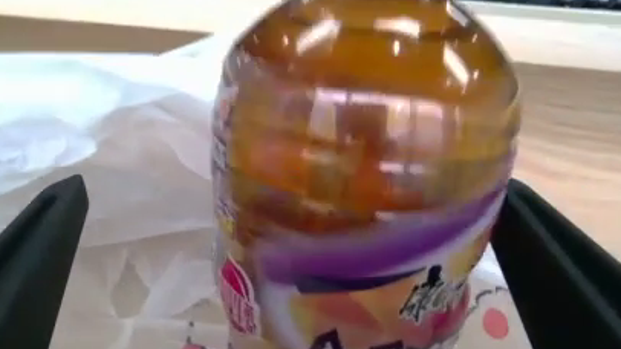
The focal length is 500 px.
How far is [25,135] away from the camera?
153 millimetres

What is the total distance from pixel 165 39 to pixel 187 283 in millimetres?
134

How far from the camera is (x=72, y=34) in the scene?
281 millimetres

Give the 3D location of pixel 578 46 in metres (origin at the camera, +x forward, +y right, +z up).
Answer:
(0.248, 0.120, 0.057)

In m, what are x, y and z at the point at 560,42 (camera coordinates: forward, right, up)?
(0.248, 0.112, 0.059)

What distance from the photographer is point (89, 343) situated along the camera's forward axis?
0.695ft

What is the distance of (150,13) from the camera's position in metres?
0.262

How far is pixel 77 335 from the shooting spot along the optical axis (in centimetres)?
21.4

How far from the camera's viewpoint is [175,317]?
9.08 inches

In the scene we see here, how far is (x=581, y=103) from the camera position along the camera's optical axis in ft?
0.975

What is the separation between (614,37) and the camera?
24.3cm

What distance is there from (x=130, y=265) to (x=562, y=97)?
247 mm

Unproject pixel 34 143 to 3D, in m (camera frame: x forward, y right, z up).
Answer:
(0.156, -0.091, 0.011)

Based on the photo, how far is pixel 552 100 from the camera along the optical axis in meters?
0.299
